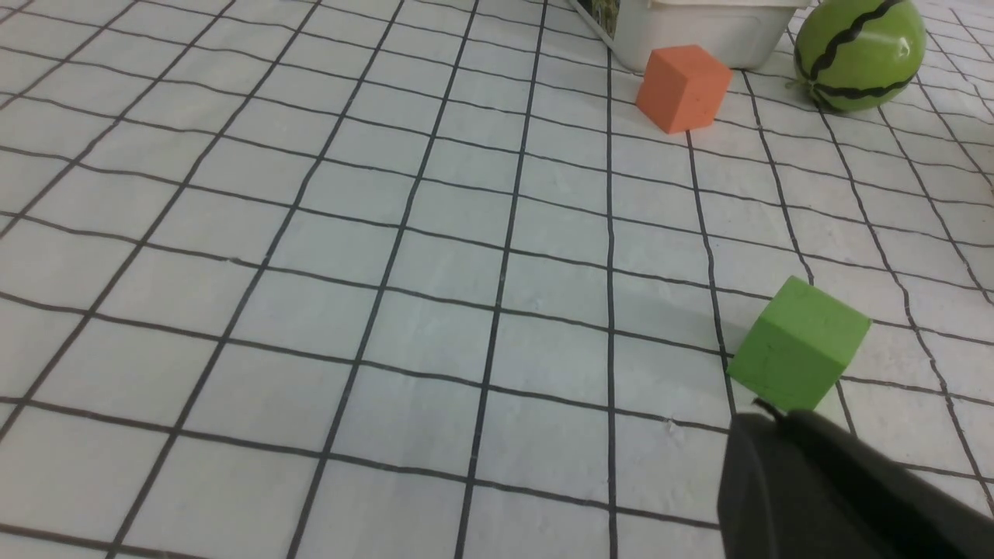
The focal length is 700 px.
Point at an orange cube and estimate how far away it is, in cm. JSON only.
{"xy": [685, 84], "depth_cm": 37.9}
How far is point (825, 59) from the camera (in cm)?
42.7
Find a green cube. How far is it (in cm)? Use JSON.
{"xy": [795, 354], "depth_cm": 25.6}
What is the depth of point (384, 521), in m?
0.21
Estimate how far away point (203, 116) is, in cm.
33.6
